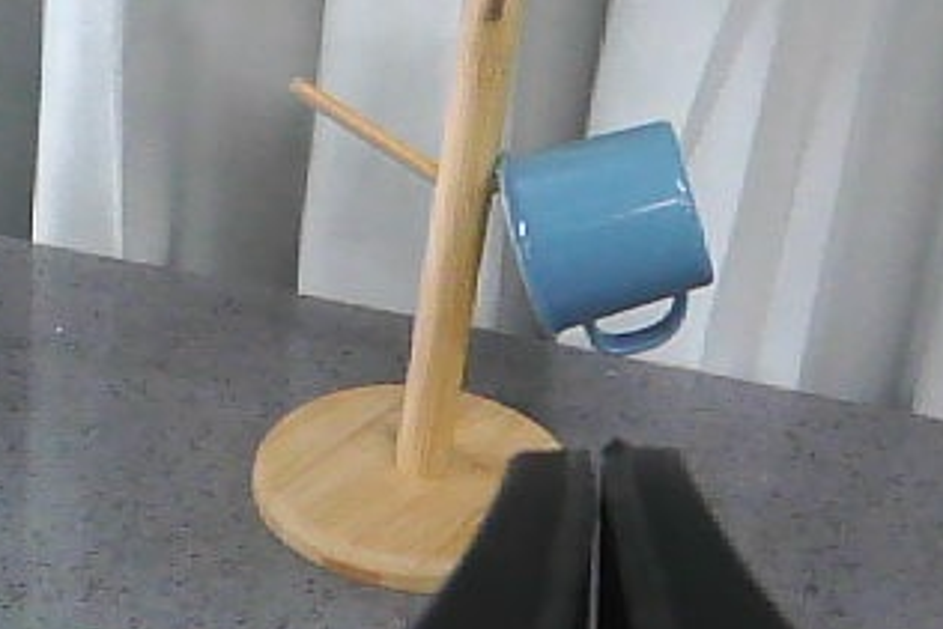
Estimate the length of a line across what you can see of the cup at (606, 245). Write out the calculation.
True span ≈ 6.8 cm
Endpoints: (521, 267), (700, 222)
Span in the image = √((700 − 521)² + (267 − 222)²) = 185 px
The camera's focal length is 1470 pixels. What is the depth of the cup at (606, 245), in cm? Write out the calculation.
Depth = focal length × true span ÷ span in the image = 1470 × 6.8 ÷ 185 = 54.0 cm
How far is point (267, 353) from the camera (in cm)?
68.0
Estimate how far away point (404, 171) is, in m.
0.718
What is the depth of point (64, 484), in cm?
56.5
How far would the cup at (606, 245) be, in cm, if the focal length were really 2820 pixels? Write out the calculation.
Depth = focal length × true span ÷ span in the image = 2820 × 6.8 ÷ 185 = 103.7 cm
